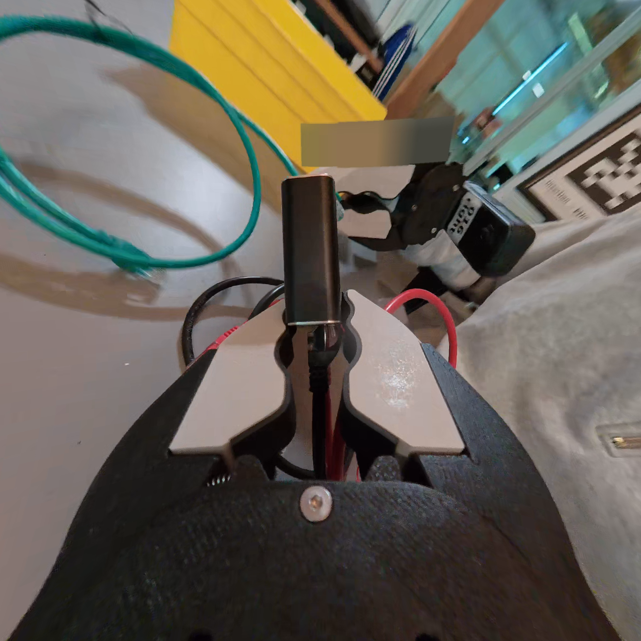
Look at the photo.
Query: What distance separates the point at 475,330 from the camera?
Result: 340 millimetres
Query: How much greater is the camera distance to the point at 305,340 than to the point at 285,344?
Result: 129 millimetres
Query: Find the real distance, not the image one, between the point at 475,330 and the point at 20,454.
Result: 394 millimetres
Query: I need to know which of the point at 295,507 and the point at 20,454 is farther from the camera.
Result: The point at 20,454
Query: Distance to the point at 69,481 exceeds distance to the point at 426,495 by how much?
Result: 61 millimetres
